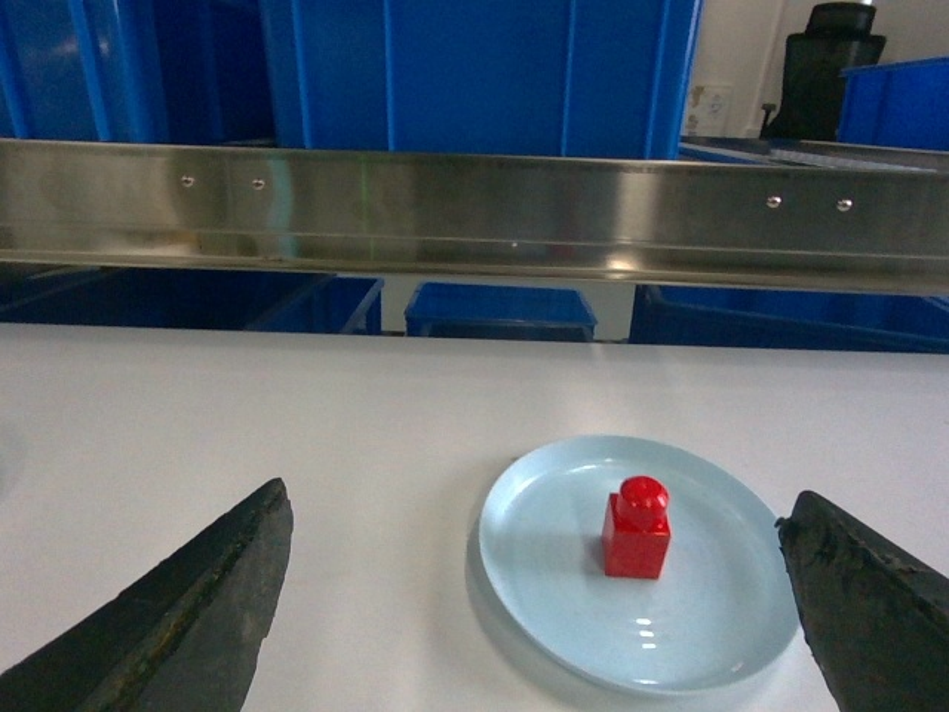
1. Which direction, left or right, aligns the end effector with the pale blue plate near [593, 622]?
right
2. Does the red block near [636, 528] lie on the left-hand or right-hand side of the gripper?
right
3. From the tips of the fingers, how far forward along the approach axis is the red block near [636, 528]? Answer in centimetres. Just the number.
15.9
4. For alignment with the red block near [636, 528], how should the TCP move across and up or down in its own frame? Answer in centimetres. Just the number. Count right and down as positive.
(7.2, 16.6)
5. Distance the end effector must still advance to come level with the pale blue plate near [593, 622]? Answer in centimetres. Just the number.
12.6
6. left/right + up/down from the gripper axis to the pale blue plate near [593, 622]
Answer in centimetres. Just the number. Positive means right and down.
(4.7, 20.1)
